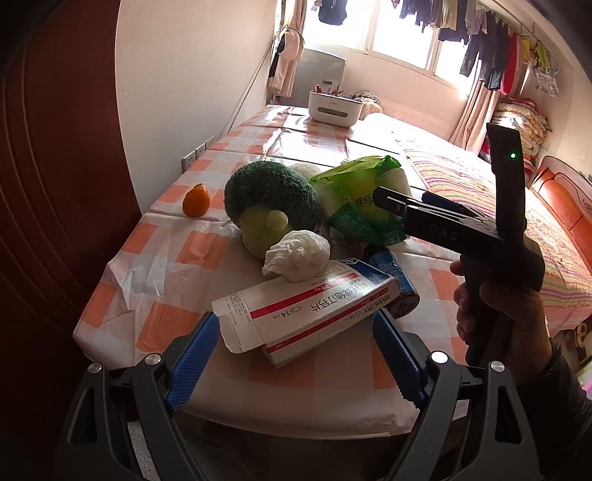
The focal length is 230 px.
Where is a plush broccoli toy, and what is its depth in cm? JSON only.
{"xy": [270, 201], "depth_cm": 22.2}
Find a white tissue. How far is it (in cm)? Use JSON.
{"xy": [300, 254], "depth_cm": 17.1}
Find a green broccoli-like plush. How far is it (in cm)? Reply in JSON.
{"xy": [262, 182], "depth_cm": 21.8}
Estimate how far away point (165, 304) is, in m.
0.202
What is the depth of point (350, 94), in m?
2.108
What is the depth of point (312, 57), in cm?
151.1
